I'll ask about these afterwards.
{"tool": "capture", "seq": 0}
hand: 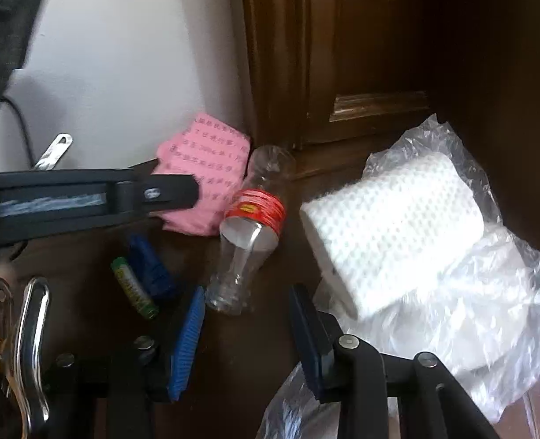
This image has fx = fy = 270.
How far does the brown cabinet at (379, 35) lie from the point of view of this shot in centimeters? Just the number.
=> 16.0
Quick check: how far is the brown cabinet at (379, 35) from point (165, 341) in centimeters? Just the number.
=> 23.0
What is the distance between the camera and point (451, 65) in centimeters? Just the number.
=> 15.7
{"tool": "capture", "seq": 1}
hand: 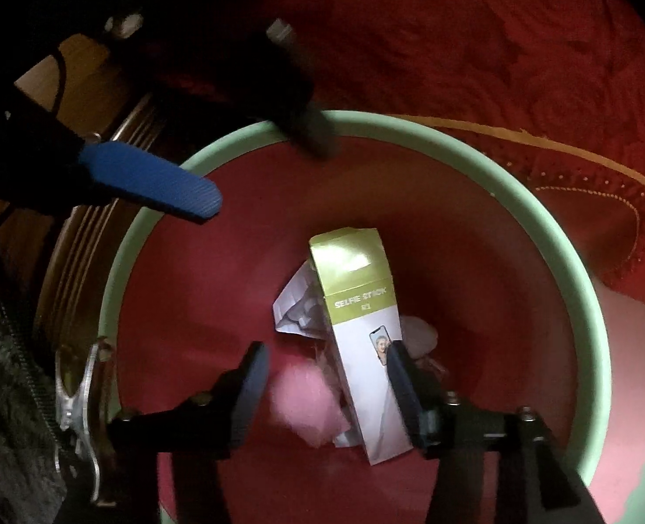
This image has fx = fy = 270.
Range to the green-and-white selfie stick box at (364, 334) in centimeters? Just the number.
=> 20.0
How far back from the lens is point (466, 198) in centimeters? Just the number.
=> 10.9
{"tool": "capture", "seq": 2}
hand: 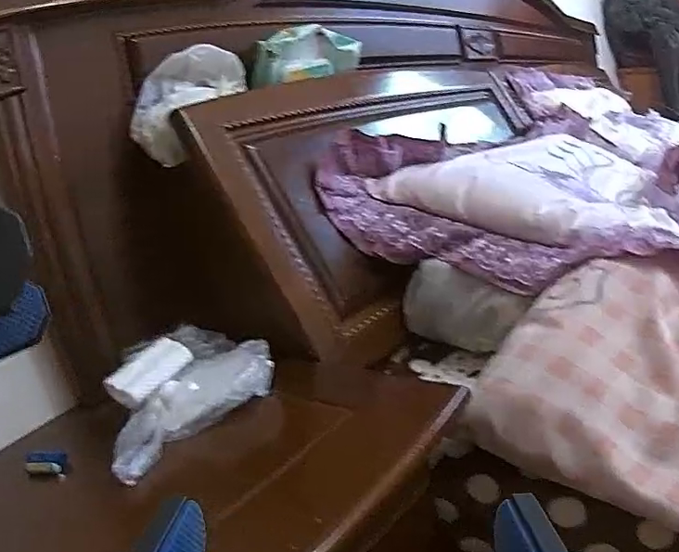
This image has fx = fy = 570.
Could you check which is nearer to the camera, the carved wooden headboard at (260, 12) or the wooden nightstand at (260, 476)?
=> wooden nightstand
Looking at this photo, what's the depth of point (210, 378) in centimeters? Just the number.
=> 50.0
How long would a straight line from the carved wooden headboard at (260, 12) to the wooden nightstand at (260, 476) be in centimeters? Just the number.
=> 64.1
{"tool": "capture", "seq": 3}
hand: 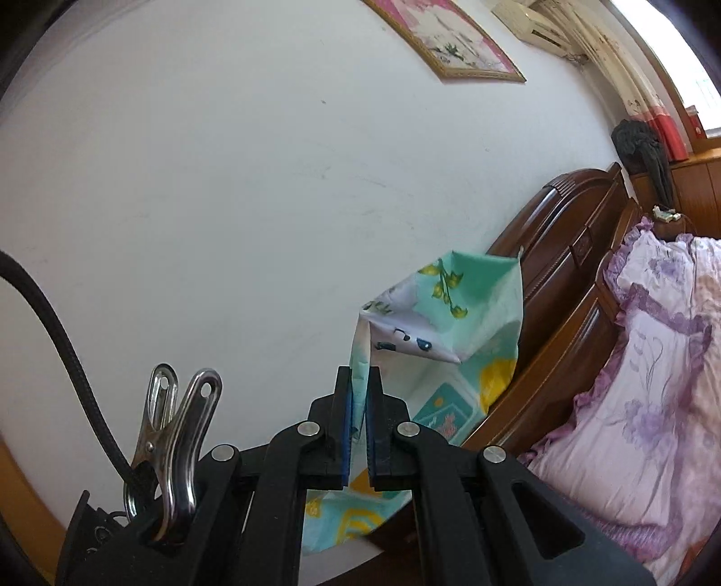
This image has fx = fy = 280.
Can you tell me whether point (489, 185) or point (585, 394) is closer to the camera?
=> point (585, 394)
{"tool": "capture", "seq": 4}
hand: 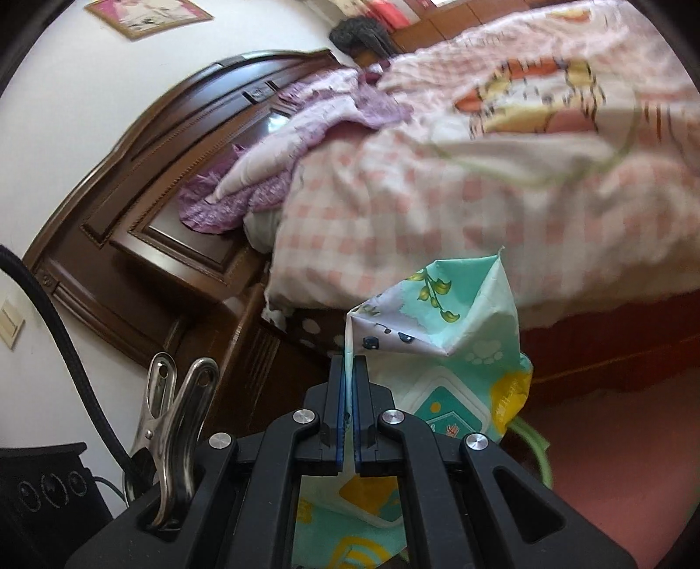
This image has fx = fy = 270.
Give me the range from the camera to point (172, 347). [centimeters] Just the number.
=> 52.9
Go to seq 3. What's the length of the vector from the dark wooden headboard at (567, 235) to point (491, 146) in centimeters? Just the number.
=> 38.0
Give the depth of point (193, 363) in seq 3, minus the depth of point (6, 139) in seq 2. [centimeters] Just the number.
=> -7.6
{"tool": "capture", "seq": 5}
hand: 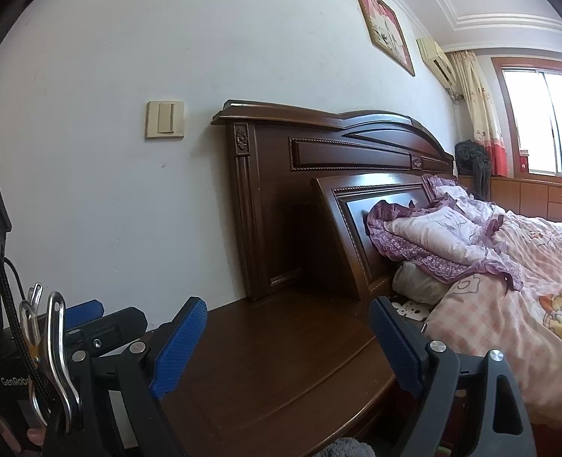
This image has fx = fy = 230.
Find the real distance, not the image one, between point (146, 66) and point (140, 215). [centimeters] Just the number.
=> 34.5
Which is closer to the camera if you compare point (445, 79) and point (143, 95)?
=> point (143, 95)
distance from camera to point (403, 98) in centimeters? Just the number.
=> 107.3
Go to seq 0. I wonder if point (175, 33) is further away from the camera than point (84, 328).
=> Yes
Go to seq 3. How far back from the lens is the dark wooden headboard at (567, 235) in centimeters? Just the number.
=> 69.6
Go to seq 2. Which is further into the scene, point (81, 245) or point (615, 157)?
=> point (615, 157)
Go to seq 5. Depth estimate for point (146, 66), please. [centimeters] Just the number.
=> 36.5
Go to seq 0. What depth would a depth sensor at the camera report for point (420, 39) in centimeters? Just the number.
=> 16.5
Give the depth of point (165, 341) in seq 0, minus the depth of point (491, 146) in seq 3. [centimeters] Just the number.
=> -56.8
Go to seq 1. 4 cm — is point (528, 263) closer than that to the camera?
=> No
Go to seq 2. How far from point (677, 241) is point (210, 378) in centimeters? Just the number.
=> 44.8
